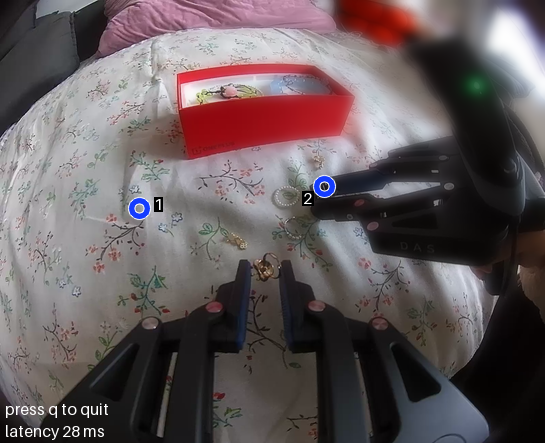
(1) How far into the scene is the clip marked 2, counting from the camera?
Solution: Its depth is about 172 millimetres.
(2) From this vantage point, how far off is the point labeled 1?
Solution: That's 151 millimetres.
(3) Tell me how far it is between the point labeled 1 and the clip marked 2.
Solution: About 156 millimetres.
